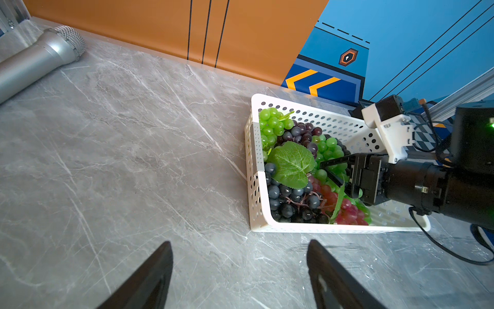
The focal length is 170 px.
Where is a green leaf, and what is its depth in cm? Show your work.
Location: (292, 158)
Edge pixels: (268, 155), (309, 171)
Span in the image = sqrt((309 - 268)**2 + (171 - 155)**2) = 44 px
True span ~ 6.7 cm
Depth = focal length * true span / span in the image = 170 * 6.7 / 44 = 25.9 cm
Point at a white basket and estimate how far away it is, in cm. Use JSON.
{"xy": [366, 136], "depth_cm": 39.2}
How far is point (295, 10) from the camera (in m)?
0.381
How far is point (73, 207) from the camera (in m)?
0.214
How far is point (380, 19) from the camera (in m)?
0.403
